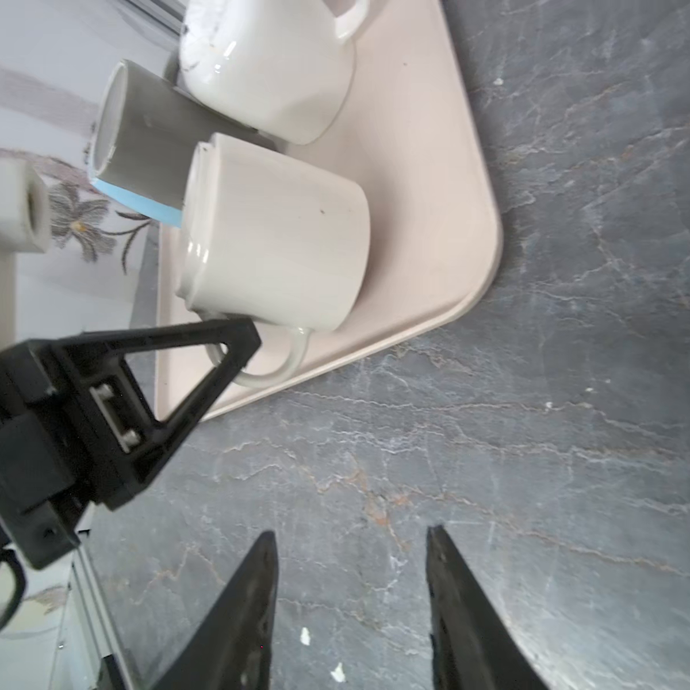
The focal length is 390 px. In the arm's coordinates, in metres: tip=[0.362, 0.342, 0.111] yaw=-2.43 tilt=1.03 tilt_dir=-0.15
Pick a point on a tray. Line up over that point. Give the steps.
Tray: pixel (401, 142)
Going straight down, the gripper lands at: (519, 505)
Gap right in the image ≈ -0.045 m
Gap up in the image ≈ 0.181 m
Image right, in the arm's axes = (cos(yaw), sin(yaw)) = (cos(-2.43), sin(-2.43)) = (-0.757, -0.653)
Image up, in the arm's axes = (-sin(yaw), cos(yaw)) = (0.653, -0.757)
Move = gap right * image right + gap up * image up = -0.045 * (-0.757, -0.653) + 0.181 * (0.653, -0.757) = (0.152, -0.108) m
Target = tip + move = (0.362, 0.342) + (0.152, -0.108) = (0.514, 0.234) m
Length of the move = sqrt(0.152^2 + (-0.108)^2) = 0.186 m
Lined up before moving (within 0.02 m)? 0.186 >= 0.02, so no
